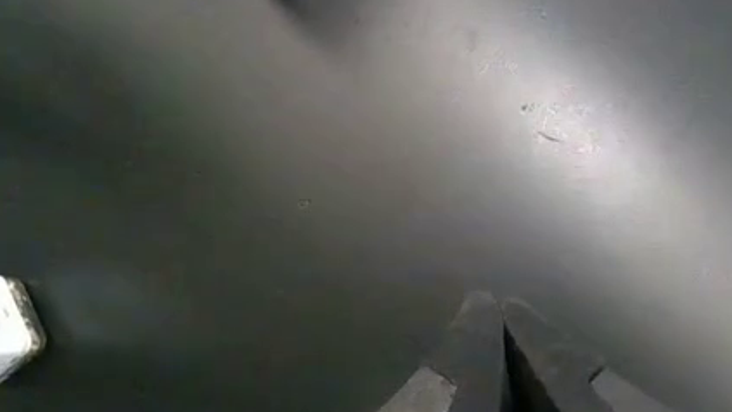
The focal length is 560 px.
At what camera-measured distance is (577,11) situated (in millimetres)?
229

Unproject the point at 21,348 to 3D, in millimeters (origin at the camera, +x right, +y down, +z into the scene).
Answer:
(-156, 66, 276)

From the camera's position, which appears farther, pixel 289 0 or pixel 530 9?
pixel 289 0

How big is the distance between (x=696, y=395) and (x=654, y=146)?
0.316 feet

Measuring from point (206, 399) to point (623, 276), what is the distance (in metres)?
0.19

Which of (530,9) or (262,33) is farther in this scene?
(262,33)

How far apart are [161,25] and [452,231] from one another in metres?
0.19

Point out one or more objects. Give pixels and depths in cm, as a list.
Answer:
- table [661,168]: 20.7 cm

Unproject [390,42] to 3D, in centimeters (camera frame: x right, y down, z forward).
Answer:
(1.2, -7.4, 25.8)

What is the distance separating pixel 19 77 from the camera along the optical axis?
0.33 metres

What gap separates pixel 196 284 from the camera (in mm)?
273

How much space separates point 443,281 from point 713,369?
108 mm

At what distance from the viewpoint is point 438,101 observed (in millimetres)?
245

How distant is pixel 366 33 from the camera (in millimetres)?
263

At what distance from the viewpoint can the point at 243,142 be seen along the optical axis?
0.28m

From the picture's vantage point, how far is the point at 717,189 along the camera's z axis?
19.9 cm

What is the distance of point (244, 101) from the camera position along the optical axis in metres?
0.28

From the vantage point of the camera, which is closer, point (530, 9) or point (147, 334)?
point (530, 9)
